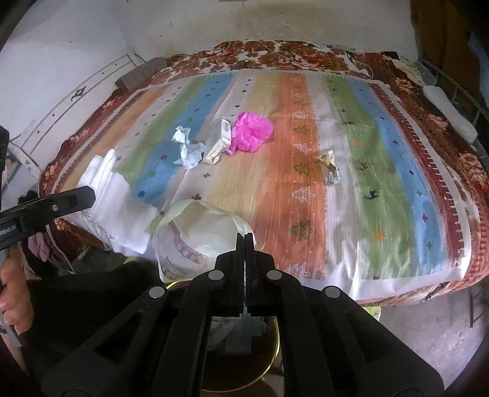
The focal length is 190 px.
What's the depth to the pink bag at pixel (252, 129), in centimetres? The pink bag at pixel (252, 129) is at a depth of 38.4 centimetres.
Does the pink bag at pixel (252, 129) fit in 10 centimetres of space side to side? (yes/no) yes
